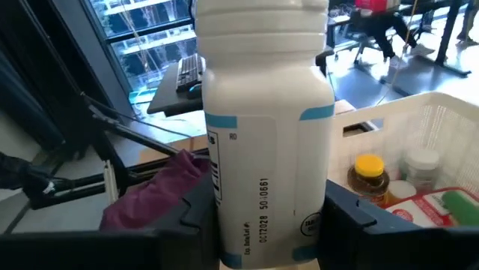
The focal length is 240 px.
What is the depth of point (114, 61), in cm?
329.3
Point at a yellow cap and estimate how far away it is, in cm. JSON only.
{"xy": [370, 175], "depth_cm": 43.8}
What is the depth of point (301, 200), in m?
0.074
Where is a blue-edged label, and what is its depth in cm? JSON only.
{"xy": [266, 135], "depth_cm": 6.7}
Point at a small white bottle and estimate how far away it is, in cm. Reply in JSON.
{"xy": [421, 165], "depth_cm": 45.4}
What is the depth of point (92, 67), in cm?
250.3
